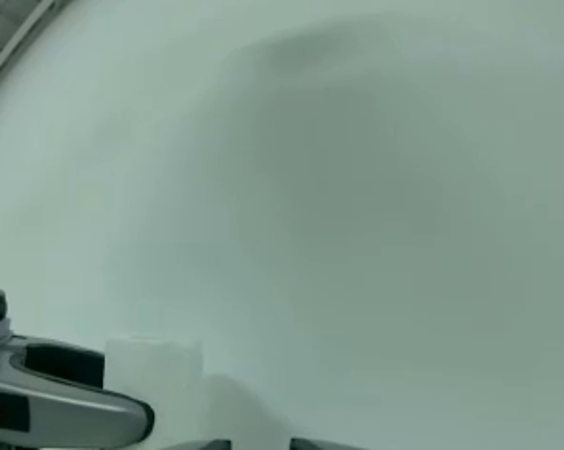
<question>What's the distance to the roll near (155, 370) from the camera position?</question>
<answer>0.135 metres.</answer>
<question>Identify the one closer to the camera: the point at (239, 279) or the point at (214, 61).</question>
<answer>The point at (239, 279).</answer>
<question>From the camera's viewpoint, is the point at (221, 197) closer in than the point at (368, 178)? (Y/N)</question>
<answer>N.</answer>
